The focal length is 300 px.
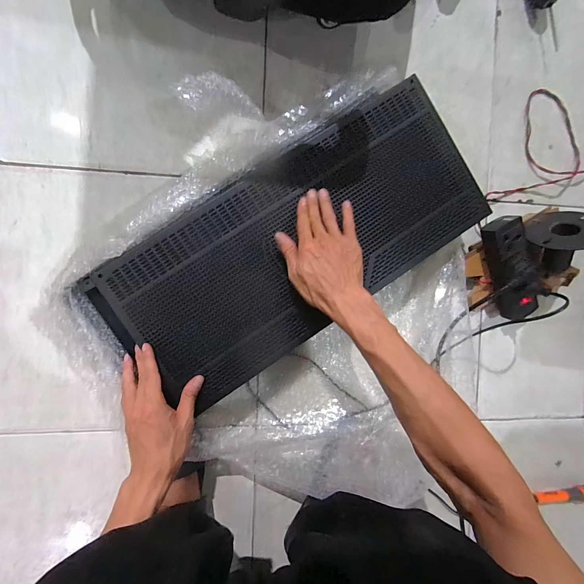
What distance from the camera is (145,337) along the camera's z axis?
0.398m

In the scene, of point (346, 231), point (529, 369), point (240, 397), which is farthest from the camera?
point (529, 369)

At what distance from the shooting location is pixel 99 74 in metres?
0.443

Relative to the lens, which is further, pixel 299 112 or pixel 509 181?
pixel 509 181

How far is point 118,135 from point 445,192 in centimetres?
49.8

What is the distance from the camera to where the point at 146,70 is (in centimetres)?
44.6

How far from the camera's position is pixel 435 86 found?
507 millimetres

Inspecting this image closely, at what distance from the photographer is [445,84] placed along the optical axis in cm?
50.6

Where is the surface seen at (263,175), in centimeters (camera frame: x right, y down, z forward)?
(-4.0, -16.3, 41.4)

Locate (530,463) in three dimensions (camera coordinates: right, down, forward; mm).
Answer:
(442, 317, 549)

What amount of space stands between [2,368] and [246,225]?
16.39 inches

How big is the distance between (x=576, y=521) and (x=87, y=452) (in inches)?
38.42

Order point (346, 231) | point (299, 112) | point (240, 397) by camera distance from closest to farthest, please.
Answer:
1. point (346, 231)
2. point (299, 112)
3. point (240, 397)

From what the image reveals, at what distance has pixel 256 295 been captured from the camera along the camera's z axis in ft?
1.365

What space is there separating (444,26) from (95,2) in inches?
21.72

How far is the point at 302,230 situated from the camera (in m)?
0.392

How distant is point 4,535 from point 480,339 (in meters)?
0.820

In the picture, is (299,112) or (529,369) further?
(529,369)

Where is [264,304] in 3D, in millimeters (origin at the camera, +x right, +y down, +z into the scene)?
(-39, 17, 417)

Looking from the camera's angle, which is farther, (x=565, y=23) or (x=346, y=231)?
(x=565, y=23)

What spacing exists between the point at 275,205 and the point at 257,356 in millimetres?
213

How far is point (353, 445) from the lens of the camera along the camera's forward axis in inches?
15.88

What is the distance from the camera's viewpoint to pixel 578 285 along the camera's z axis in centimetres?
53.7
